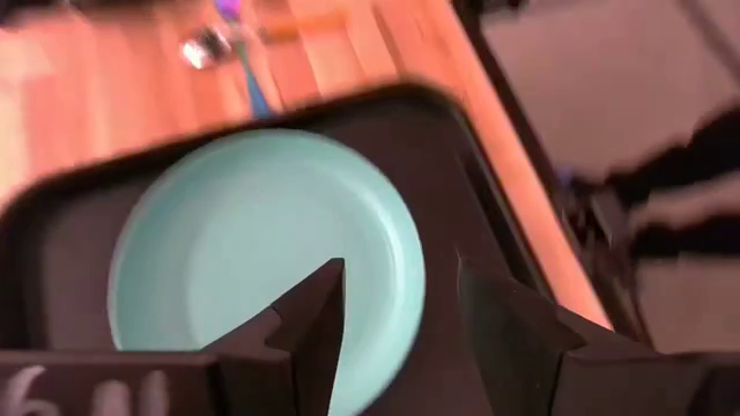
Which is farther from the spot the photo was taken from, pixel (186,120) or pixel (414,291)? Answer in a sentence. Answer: Between pixel (186,120) and pixel (414,291), the greater distance from the camera belongs to pixel (186,120).
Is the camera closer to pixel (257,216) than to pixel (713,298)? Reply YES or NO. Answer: YES.
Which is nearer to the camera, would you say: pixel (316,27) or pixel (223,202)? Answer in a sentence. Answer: In the comparison between pixel (316,27) and pixel (223,202), the closer to the camera is pixel (223,202).
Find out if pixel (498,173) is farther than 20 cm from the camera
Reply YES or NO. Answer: YES.
